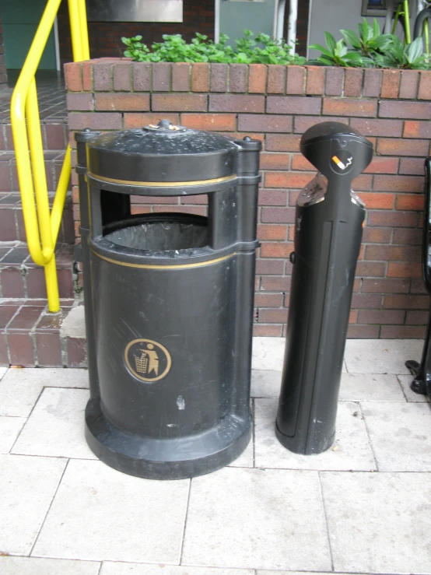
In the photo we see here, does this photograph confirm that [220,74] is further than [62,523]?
Yes

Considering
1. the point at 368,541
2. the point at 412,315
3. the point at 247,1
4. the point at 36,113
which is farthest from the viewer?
the point at 247,1

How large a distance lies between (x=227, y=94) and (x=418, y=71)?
1.00 meters

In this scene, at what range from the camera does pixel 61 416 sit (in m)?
2.80

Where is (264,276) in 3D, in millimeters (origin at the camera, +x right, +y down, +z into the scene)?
(294, -65, 3396)

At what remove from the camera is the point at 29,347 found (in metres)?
3.16

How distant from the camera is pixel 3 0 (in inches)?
363

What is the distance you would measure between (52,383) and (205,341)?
1194 mm

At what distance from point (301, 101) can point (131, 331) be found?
1.62 metres

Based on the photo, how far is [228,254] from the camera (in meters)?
2.21

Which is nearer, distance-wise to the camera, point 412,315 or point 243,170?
point 243,170

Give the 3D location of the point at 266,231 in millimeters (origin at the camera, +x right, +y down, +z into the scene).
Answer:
(295, -324, 3299)

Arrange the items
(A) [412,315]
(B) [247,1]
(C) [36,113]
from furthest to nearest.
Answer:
(B) [247,1] → (A) [412,315] → (C) [36,113]

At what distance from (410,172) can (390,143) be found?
203 mm

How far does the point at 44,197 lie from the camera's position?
2959mm

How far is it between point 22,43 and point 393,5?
22.8ft

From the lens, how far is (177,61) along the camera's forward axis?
313cm

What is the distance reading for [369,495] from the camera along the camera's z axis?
2344 mm

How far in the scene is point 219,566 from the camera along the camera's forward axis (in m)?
2.03

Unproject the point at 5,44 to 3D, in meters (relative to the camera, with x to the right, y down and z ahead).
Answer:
(-3.48, -4.01, 9.44)

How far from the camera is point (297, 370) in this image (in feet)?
8.04

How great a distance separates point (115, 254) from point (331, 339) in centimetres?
94

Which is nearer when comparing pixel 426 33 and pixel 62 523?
pixel 62 523
